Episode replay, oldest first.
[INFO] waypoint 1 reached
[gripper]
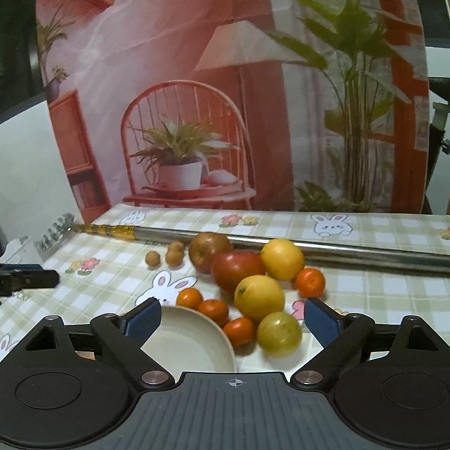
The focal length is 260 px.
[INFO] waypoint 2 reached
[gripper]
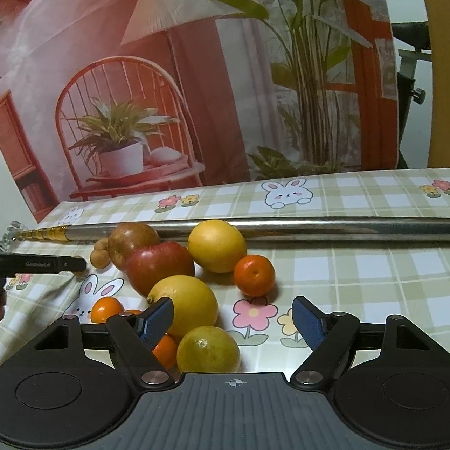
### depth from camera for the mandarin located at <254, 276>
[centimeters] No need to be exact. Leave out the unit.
23

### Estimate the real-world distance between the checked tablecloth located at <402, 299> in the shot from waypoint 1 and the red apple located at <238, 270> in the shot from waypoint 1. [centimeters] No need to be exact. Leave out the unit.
22

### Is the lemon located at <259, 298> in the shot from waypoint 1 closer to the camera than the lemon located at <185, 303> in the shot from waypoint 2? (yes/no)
no

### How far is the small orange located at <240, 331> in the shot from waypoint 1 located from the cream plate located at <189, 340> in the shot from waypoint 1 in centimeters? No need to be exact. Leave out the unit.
7

